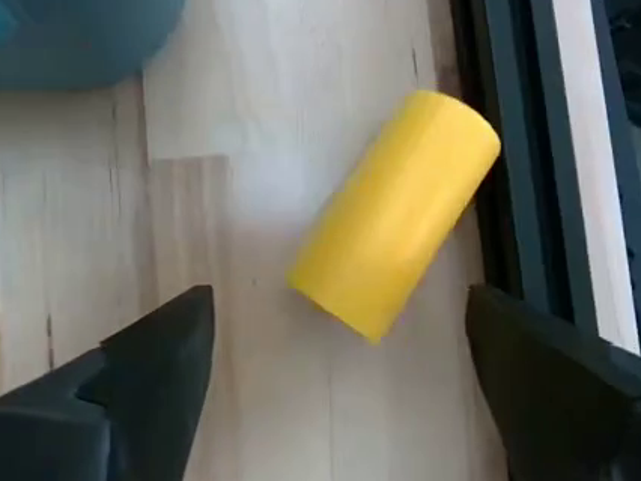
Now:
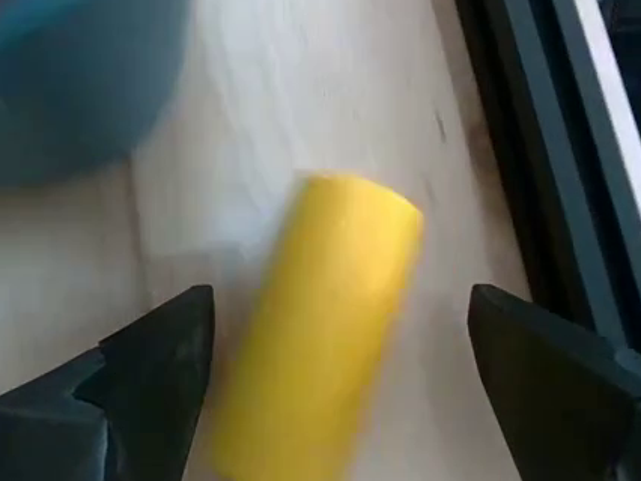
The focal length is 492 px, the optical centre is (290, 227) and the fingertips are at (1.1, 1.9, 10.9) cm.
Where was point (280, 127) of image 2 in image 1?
[271, 60]
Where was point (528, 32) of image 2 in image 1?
out of view
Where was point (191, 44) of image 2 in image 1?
out of view
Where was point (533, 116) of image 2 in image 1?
[491, 67]
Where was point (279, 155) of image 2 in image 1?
[268, 85]
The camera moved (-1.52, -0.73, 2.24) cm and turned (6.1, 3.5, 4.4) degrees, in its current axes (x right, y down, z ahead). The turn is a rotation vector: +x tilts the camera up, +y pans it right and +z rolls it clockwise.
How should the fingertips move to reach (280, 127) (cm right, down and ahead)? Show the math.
Match in image 1: (271, 60)
Lens distortion: small
Corrected for the turn = (271, 60) rotated by (-6.1, -3.5, -4.4) degrees = (231, 119)
Disparity in x = 231 − 280 = -49 px
Pixels from centre = 231 − 290 = -59 px
Depth = (focal length × move right − pixels from centre × move ahead) ÷ disparity = (492 × (-1.52) − (-59) × 2.24) ÷ (-49) = (-747.84 − (-132.16)) ÷ (-49) = -615.68 ÷ (-49) = 12.6 cm
Right of the camera = (x − centre x) × depth ÷ focal length = (280 − 290) × 12.6 ÷ 492 = -0.3 cm
Down from the camera = (y − centre y) × depth ÷ focal length = (127 − 227) × 12.6 ÷ 492 = -2.6 cm
Offset = (right, down, depth) − fingertips = (-0.3, -2.6, 12.6) − (1.1, 1.9, 10.9) = (-1.4, -4.5, 1.7) cm
Is that point where the fingertips would close? no
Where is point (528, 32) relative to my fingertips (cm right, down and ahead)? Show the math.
Match in image 1: out of view, so can't triangulate
Depth ≈ 11.7 cm
Right of the camera = (x − centre x) × depth ÷ focal length = (528 − 290) × 11.7 ÷ 492 = 5.7 cm
Down from the camera = (y − centre y) × depth ÷ focal length = (32 − 227) × 11.7 ÷ 492 = -4.6 cm
Offset = (right, down, depth) − fingertips = (5.7, -4.6, 11.7) − (1.1, 1.9, 10.9) = (4.6, -6.5, 0.8) cm
Is that point where the fingertips would close? no
